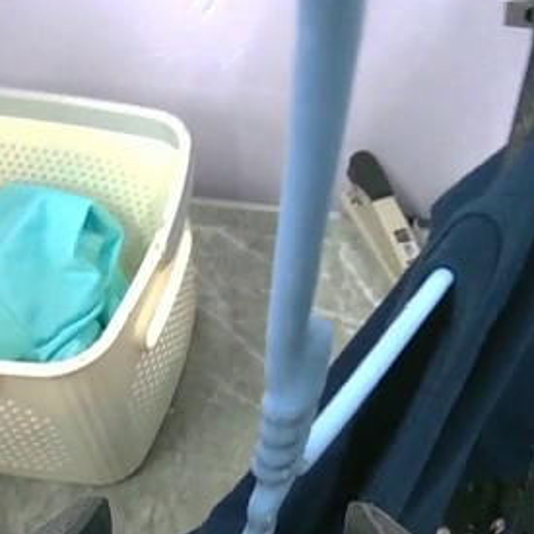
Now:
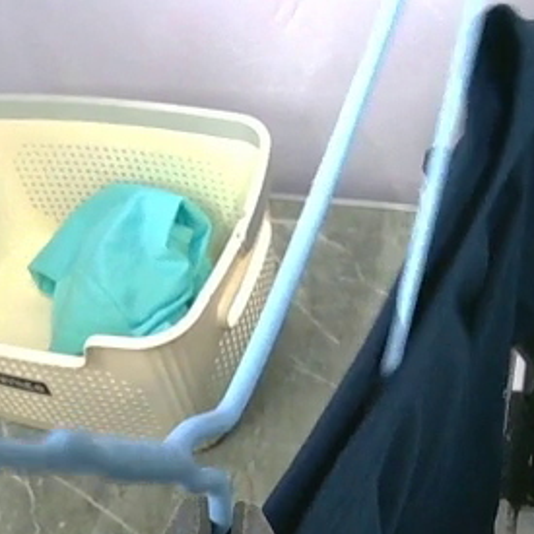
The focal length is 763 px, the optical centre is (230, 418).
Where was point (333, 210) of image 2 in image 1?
[253, 217]
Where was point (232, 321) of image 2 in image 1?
[150, 341]
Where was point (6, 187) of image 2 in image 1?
out of view
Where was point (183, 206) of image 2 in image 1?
[92, 211]
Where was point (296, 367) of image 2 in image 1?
[219, 388]
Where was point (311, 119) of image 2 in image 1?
[234, 118]
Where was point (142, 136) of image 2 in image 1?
[45, 132]
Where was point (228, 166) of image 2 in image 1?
[142, 167]
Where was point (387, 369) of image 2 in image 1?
moved
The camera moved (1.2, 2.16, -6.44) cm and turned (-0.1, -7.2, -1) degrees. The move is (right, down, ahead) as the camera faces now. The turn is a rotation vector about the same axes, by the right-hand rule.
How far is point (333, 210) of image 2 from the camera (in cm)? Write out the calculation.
Match in image 1: (253, 217)
Lens distortion: small
Without the rotation = (253, 217) rotated by (0.1, 7.2, 1) degrees = (353, 214)
Disparity in x = 353 - 333 = 20 px
Pixels from centre = 353 - 230 = 123 px
Depth = (focal length · move right - pixels from centre · move ahead) / disparity = (763 · 1.2 - 123 · (-6.44)) / 20 = (915.6 - (-792.12)) / 20 = 1707.72 / 20 = 85.4 cm
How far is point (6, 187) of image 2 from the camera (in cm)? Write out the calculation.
Match in image 1: out of view, so can't triangulate
Depth by eye ≈ 82.9 cm
